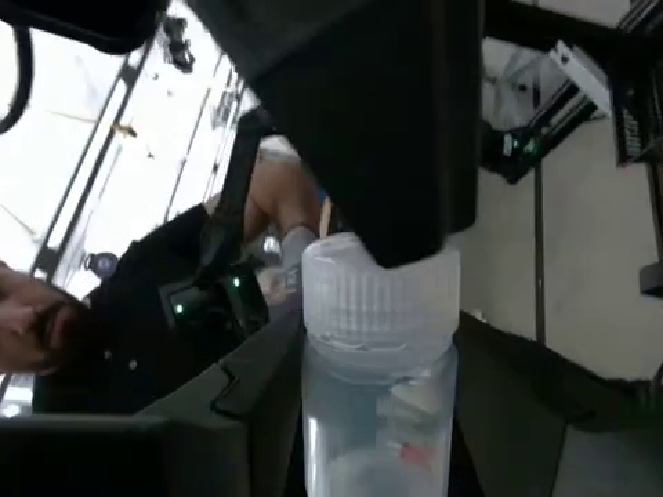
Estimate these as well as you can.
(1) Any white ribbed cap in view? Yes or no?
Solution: Yes
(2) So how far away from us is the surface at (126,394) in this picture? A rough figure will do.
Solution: The image puts the surface at (126,394) at a depth of 50 cm.
